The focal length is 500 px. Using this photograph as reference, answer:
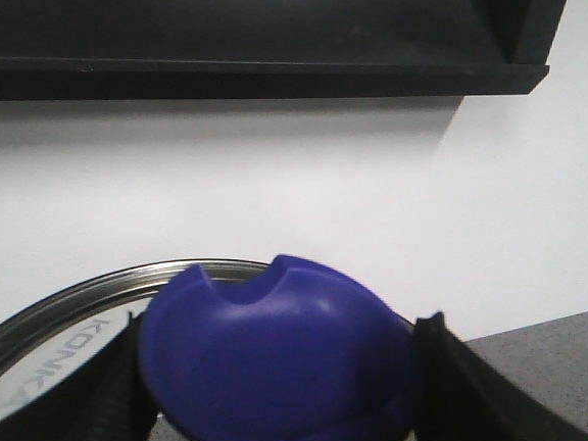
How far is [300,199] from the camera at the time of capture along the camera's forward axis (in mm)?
414

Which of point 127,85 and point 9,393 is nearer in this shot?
point 9,393

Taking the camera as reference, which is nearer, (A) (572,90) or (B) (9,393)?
(B) (9,393)

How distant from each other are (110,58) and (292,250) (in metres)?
0.229

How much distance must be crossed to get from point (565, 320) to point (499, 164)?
276 millimetres

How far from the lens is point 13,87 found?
243mm

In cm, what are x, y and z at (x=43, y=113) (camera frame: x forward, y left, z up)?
(31.2, 15.6, 6.6)

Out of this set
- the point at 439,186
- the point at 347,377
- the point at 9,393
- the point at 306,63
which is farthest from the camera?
the point at 439,186

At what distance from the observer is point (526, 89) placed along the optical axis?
0.375 m

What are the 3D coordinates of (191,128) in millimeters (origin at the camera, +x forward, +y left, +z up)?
(353, 72, 65)

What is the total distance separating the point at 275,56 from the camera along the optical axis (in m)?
0.292

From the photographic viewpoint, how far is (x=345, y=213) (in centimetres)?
43.9

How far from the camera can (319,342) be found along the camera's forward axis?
11.4 centimetres

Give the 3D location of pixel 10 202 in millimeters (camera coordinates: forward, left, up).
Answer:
(328, 184, 12)

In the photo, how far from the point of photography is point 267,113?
37.0cm

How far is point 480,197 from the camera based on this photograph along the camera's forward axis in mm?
492

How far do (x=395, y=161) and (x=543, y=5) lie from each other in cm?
15.5

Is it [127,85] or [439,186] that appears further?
[439,186]

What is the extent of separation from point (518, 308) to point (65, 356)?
1.980 ft

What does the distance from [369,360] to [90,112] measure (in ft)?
0.904

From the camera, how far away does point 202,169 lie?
369 mm

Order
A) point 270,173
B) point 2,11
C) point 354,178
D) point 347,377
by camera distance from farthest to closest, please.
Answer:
point 354,178 → point 270,173 → point 2,11 → point 347,377

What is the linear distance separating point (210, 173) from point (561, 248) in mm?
423
